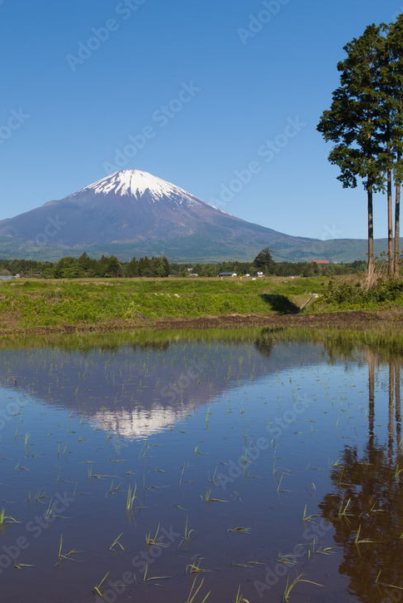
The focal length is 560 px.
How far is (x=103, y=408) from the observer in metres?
14.0

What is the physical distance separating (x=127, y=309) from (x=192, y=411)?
24.7 m

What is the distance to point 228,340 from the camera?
94.1 ft

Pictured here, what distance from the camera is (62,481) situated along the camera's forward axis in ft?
30.0

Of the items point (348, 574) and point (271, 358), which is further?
point (271, 358)

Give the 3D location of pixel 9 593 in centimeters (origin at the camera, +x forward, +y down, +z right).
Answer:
(595, 311, -204)

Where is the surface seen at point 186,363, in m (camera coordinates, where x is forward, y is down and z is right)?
(20.95, 2.34, -0.55)

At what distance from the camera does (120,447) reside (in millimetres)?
10937

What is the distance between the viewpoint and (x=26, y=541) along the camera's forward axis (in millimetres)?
7109

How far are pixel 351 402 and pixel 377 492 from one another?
19.8ft

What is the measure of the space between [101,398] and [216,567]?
921 centimetres

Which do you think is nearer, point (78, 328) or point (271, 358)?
point (271, 358)

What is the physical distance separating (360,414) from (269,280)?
39928 mm

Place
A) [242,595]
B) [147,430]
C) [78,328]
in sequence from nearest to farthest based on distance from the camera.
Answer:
1. [242,595]
2. [147,430]
3. [78,328]

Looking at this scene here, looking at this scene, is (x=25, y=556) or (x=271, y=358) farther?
(x=271, y=358)

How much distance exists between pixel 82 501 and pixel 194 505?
5.47 ft

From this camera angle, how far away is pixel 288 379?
17.7m

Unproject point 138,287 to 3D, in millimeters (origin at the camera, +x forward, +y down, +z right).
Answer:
(46756, -1161, -5239)

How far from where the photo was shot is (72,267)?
2994 inches

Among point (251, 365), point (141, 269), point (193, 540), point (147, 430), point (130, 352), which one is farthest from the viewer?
point (141, 269)

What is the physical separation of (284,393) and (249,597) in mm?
9991

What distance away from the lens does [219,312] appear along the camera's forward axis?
4083 cm

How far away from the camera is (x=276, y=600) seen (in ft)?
18.9
